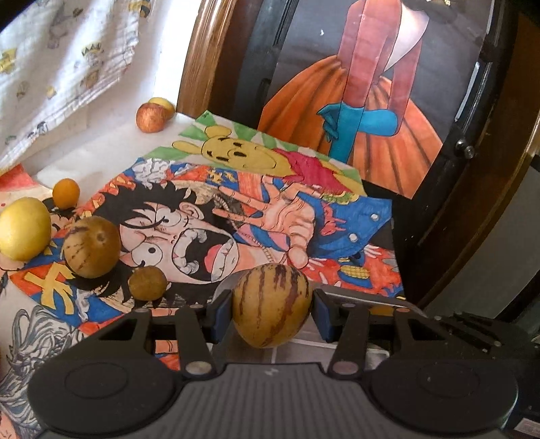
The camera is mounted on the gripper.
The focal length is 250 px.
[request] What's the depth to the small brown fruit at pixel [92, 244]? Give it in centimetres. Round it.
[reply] 14
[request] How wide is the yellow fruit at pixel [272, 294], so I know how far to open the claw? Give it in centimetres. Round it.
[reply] 4
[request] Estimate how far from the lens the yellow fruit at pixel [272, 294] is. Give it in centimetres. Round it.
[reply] 12
